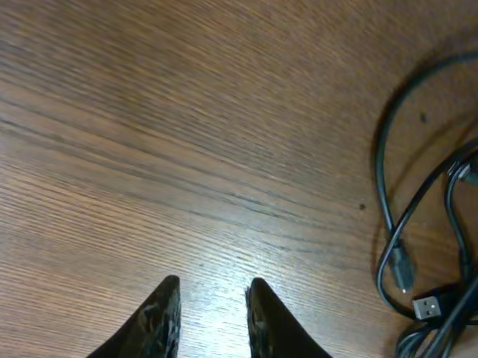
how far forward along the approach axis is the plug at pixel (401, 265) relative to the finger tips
Approximately 3.0 inches.
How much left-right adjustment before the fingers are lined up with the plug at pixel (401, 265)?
4.2 inches to the right, approximately.
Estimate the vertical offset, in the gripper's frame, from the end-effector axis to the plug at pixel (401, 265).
It's 2.2 inches down.
